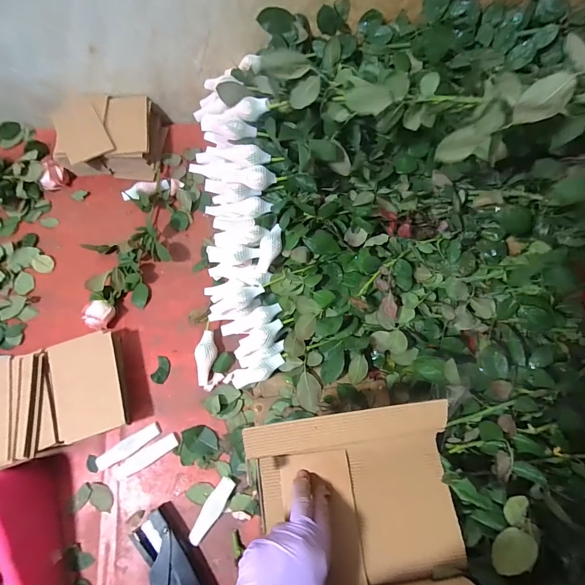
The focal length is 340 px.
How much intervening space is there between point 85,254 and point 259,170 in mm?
367

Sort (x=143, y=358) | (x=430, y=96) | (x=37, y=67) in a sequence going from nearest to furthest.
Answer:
(x=430, y=96), (x=143, y=358), (x=37, y=67)

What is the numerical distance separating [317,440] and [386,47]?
604 mm

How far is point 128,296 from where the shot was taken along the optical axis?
23.29 inches

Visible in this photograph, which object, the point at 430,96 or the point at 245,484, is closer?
the point at 430,96

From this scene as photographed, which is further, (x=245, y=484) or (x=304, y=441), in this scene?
(x=245, y=484)

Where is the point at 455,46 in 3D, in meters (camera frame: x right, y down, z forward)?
(0.261, -0.393, 0.549)

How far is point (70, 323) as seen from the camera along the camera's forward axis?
60.9cm

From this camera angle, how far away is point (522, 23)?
543 mm

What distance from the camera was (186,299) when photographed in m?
0.582

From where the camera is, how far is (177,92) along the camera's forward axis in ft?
2.239

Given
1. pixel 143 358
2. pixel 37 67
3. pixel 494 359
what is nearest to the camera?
pixel 494 359

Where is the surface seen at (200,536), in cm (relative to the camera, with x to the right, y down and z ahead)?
(-12.4, 33.1, 46.6)

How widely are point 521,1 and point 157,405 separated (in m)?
0.863

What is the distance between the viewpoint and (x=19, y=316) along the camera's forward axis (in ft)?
1.871

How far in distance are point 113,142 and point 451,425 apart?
2.379ft

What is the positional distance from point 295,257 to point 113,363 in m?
0.309

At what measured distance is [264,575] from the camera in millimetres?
291

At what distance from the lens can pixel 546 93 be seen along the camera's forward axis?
350mm

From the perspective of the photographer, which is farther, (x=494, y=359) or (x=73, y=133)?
(x=73, y=133)

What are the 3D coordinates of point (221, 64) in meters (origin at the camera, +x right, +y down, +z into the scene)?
(-0.129, -0.415, 0.627)

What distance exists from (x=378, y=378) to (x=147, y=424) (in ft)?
1.185

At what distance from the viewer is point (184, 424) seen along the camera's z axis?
532mm
